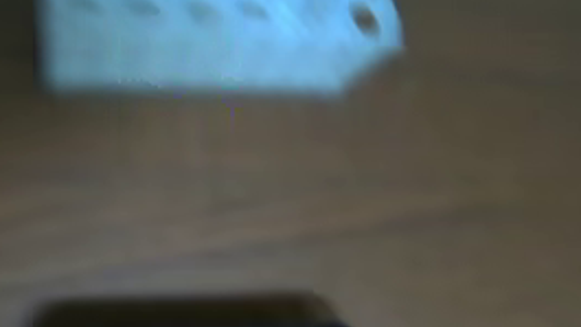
The range from the camera to the rack at [209, 5] is 35.4 cm.
Along the camera's viewing axis, pixel [255, 178] is 43.2 cm out.
The real-world distance between pixel [163, 253] and the rack at [209, 5] is approximately 14.2 cm.
Relative to the camera, pixel [292, 297] sits at a depth of 42.4 cm.
